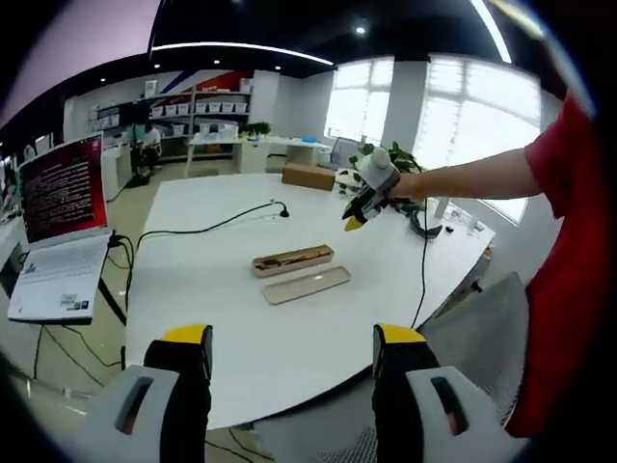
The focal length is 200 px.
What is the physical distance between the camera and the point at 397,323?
408 mm

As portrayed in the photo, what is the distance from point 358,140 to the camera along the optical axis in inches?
142.94

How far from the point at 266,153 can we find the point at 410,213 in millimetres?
2651

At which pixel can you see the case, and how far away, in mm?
(292, 260), 538 mm

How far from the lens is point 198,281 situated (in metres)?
0.44

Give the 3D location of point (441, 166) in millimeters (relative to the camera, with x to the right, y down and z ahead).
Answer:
(1881, -898, 2153)

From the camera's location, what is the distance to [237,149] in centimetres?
341.7

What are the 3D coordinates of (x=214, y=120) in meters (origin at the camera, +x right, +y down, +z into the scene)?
(-2.398, -3.153, 4.687)

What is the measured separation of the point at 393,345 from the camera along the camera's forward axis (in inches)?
3.10

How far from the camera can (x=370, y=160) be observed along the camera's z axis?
351mm

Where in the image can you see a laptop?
(59, 240)

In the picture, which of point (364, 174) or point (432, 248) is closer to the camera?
point (364, 174)

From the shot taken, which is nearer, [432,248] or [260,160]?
[432,248]

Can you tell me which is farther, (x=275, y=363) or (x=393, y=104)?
(x=393, y=104)

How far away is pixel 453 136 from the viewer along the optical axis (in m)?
1.88

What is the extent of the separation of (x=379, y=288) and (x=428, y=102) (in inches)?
120.03

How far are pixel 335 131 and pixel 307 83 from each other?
7.678 feet

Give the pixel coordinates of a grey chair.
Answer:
[482,337]

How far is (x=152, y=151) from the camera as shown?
3378 millimetres

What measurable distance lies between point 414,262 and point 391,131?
2.99m
